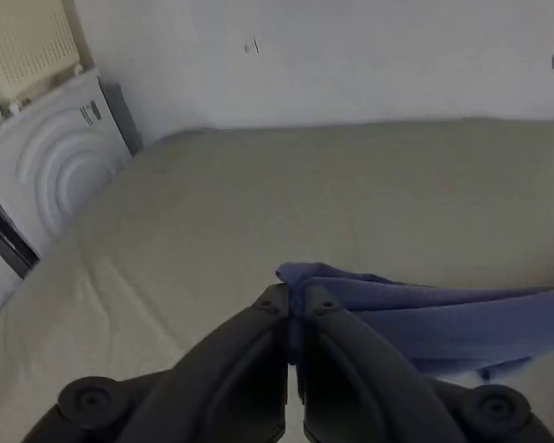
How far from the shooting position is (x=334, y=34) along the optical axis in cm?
66.1

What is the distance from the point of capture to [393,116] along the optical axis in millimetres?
786

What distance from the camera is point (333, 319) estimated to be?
91mm

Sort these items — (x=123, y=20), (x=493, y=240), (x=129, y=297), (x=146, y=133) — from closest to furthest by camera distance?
1. (x=493, y=240)
2. (x=129, y=297)
3. (x=123, y=20)
4. (x=146, y=133)

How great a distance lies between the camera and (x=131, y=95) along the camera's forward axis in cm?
99.3

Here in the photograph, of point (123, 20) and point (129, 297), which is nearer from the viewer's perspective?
point (129, 297)

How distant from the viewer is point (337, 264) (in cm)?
43.0

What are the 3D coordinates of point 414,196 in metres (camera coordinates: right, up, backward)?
(0.261, 0.041, -0.498)

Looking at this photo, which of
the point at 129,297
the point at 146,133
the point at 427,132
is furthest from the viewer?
the point at 146,133

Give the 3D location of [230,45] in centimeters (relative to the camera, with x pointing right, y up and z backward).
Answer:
(-15.3, 53.9, -75.8)

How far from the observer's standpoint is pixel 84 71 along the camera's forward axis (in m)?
0.89

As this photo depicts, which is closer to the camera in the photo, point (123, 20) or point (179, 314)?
point (179, 314)

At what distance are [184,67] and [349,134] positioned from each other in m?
0.61

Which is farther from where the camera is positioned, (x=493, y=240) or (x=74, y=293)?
(x=74, y=293)

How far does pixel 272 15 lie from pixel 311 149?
0.41 m

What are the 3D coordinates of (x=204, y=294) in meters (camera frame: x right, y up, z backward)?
(-0.114, -0.117, -0.438)

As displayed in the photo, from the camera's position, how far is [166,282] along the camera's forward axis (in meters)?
0.47

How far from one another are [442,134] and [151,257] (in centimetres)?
74.8

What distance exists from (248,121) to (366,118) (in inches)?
15.88

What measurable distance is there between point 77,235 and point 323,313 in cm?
75.7

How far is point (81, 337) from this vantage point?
1.350 feet

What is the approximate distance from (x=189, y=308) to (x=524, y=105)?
3.448ft

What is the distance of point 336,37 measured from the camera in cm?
66.6
